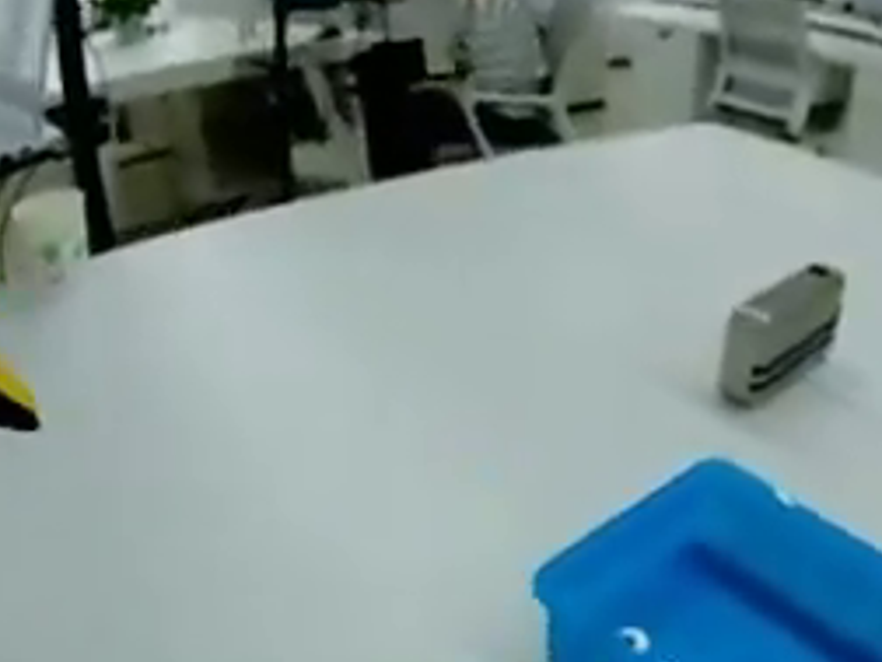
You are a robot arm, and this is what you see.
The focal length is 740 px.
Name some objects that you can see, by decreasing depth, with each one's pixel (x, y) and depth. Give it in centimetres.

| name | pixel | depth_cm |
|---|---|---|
| white desk | [183, 54] | 200.4 |
| white trash bin | [47, 229] | 53.8 |

